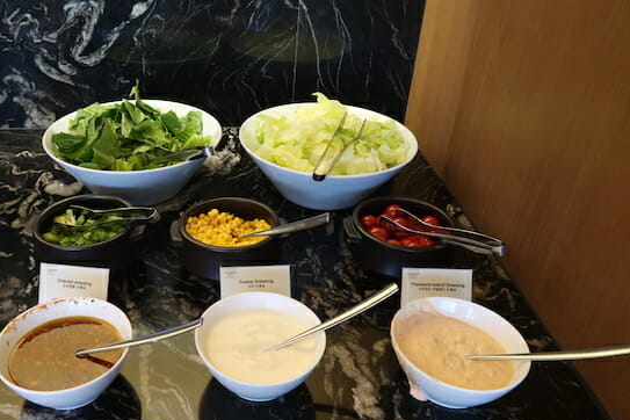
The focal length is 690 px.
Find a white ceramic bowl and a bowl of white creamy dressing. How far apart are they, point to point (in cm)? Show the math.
White ceramic bowl: pixel (330, 185), depth ≈ 96.0 cm
Bowl of white creamy dressing: pixel (448, 348), depth ≈ 73.5 cm
Difference across the image ≈ 21.1 cm
Depth difference = 96.0 - 73.5 = 22.5 cm
Distance = √(difference across the image² + depth difference²) = √(21.1² + 22.5²) = 30.8 cm
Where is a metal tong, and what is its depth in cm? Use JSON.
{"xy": [453, 236], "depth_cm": 85.2}
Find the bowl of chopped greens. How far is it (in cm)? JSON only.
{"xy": [132, 146], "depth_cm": 103.5}
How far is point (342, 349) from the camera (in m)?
0.805
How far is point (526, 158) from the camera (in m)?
0.877
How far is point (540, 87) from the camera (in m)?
0.845
